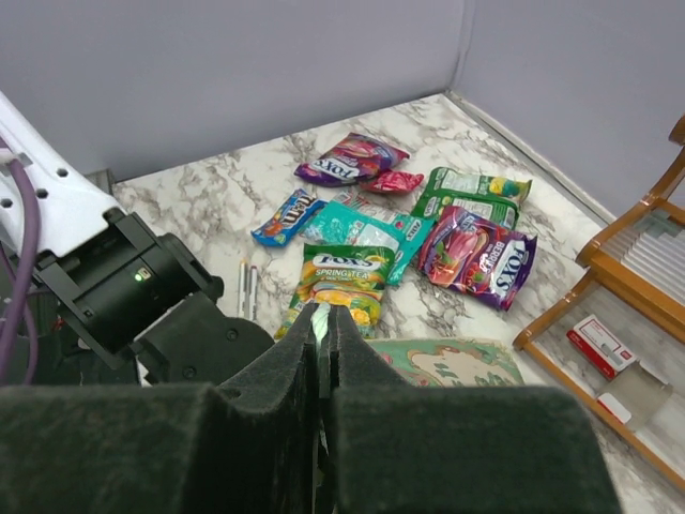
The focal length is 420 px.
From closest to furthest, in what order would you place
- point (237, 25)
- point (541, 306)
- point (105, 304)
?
1. point (105, 304)
2. point (541, 306)
3. point (237, 25)

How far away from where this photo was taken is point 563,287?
0.586 meters

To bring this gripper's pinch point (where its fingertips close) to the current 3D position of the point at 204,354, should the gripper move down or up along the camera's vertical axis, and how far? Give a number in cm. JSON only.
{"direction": "down", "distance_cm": 2.9}

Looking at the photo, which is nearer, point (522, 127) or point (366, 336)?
point (366, 336)

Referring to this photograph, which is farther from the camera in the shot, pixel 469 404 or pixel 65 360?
pixel 65 360

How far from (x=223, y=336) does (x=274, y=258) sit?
427mm

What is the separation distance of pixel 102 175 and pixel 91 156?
40 mm

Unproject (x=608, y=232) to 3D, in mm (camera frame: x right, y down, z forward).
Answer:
(266, -26, 420)

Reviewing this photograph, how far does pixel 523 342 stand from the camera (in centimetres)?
50.2

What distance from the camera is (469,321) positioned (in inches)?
21.87

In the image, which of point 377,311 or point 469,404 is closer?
point 469,404

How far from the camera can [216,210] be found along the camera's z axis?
709 mm

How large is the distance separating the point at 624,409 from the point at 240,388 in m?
0.521

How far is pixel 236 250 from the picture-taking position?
25.58 inches

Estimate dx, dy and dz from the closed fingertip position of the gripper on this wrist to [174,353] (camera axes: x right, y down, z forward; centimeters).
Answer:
(-7.6, 2.8, 5.5)

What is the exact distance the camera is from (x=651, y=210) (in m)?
0.437

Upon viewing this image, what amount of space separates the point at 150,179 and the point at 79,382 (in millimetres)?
393

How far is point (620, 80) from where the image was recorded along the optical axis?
597mm

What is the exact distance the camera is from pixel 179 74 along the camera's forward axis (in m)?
0.712

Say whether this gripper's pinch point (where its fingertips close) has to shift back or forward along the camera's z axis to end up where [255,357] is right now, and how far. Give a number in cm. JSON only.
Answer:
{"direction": "forward", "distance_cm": 6.5}

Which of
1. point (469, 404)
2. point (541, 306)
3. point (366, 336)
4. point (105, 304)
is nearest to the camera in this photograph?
point (469, 404)

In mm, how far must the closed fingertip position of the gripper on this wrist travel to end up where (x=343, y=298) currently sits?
381

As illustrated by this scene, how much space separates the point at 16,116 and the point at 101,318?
135 millimetres

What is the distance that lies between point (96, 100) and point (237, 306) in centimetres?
43.4

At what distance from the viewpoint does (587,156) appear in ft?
2.267

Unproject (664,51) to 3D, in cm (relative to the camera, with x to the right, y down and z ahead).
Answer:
(41.0, -26.5, 53.4)

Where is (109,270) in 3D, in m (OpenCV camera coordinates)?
(-0.139, 0.007, 0.247)
